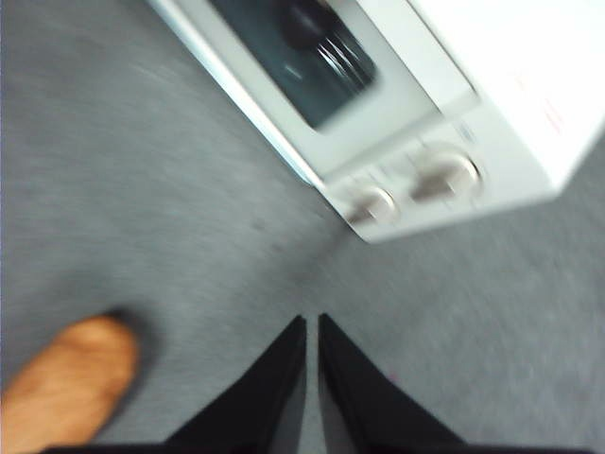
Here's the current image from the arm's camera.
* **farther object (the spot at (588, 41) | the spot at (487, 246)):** The spot at (487, 246)
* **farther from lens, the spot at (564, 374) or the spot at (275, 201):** The spot at (564, 374)
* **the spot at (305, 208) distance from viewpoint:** 375 millimeters
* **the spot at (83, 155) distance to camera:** 306 millimeters
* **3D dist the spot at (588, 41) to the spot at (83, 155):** 328 millimeters
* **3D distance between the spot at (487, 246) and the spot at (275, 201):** 245 millimeters
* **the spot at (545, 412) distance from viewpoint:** 449 millimeters
